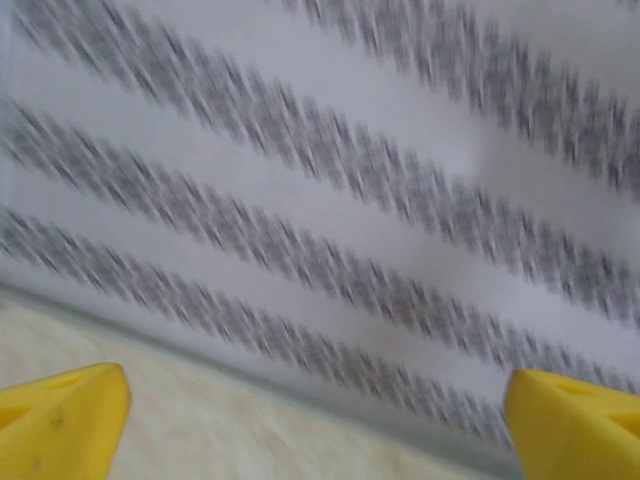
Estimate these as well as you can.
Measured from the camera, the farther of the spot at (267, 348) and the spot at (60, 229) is the spot at (267, 348).
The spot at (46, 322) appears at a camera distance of 47.6 centimetres.
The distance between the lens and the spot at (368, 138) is 40.5 centimetres.
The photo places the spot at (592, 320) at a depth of 50.2 centimetres.
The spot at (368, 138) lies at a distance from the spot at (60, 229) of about 38.0 centimetres.
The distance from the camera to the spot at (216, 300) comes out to 51.1 centimetres.
